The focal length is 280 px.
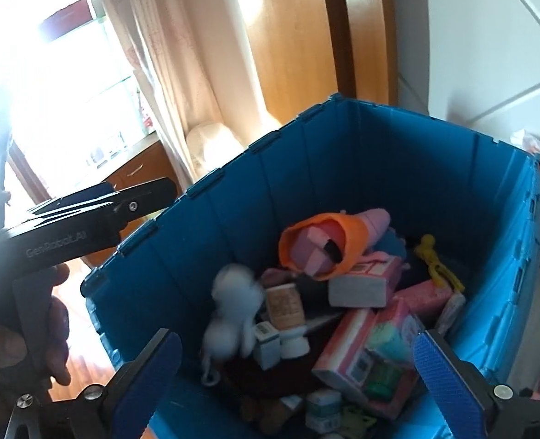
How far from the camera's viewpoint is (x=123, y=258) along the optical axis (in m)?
0.272

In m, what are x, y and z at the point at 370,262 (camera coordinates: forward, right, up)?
(0.341, 0.128, -0.054)

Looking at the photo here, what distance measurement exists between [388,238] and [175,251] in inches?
11.63

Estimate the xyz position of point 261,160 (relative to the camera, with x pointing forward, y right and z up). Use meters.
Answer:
(0.364, -0.012, 0.077)

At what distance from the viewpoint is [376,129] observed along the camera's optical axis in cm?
40.6

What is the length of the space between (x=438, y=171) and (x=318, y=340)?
0.301m

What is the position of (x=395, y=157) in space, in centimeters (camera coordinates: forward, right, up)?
(40.8, 19.6, 10.2)

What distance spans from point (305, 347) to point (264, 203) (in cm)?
19.7

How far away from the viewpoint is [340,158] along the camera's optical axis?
0.448m

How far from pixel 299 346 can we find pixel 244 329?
71 mm

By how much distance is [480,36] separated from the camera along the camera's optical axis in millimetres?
314

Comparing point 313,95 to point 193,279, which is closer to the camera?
point 193,279

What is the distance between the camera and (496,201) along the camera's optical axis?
1.012 ft

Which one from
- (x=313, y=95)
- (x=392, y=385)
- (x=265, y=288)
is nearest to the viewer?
(x=392, y=385)

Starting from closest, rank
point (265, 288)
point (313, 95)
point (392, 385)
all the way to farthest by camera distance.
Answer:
point (392, 385), point (265, 288), point (313, 95)

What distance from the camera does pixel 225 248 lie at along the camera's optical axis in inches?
14.33

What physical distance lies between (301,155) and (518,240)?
0.302 metres

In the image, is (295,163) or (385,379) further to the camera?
(295,163)

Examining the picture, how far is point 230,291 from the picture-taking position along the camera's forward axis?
1.062 feet

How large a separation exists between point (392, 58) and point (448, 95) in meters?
0.134

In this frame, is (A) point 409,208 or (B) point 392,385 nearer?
(B) point 392,385

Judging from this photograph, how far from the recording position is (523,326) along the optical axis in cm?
13.7

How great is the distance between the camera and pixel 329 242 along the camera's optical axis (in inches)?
13.19
